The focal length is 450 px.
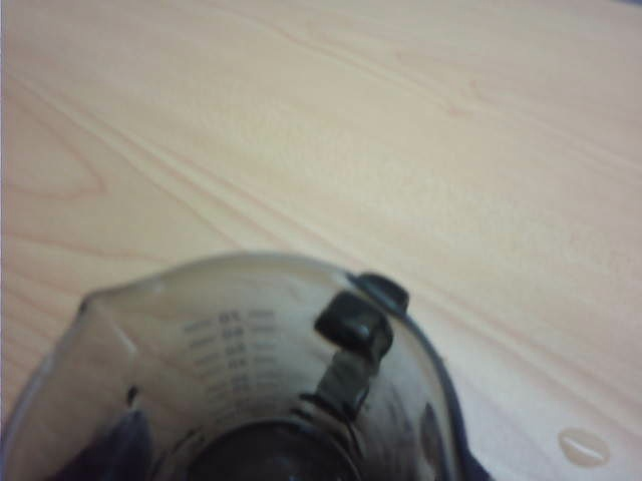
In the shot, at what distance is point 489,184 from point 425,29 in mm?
155

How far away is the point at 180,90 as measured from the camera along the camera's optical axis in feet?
0.76

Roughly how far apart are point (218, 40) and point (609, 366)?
0.26m

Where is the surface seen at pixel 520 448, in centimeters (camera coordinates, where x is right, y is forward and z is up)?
(5.0, 11.9, -5.5)

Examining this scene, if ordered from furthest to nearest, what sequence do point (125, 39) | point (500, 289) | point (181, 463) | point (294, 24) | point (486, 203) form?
point (294, 24)
point (125, 39)
point (486, 203)
point (500, 289)
point (181, 463)

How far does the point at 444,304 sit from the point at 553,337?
34 millimetres

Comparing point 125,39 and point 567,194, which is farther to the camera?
point 125,39

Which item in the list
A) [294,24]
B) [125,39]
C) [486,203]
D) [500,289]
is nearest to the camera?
[500,289]

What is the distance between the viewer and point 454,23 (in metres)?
0.31

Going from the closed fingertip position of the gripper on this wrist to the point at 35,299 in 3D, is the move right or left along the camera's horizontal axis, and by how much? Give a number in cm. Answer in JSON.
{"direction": "left", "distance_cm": 8.2}

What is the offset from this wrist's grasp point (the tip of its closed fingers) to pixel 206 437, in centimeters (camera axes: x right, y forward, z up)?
(-2.3, 2.5, -1.5)

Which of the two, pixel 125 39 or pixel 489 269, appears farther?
pixel 125 39

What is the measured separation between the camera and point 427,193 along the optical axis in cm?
18.7

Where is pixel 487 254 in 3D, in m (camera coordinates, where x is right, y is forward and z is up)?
(0.058, 0.166, -0.005)

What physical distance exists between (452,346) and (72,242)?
0.436ft

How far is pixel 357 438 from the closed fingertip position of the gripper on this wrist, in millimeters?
31

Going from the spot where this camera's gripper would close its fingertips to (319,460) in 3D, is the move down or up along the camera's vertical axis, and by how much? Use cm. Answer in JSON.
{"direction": "down", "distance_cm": 1.8}

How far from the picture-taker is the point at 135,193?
17.9 centimetres

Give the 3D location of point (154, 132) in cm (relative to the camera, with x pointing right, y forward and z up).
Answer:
(-7.8, 20.7, 4.8)

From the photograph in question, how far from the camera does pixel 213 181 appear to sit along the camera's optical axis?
7.32 inches

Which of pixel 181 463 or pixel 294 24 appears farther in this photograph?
pixel 294 24

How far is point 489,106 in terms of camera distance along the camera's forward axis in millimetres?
236

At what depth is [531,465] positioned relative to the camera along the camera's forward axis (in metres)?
0.12

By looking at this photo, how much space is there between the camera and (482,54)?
277mm

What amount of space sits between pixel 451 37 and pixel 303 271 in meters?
0.21

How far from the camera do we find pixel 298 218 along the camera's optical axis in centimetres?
17.4
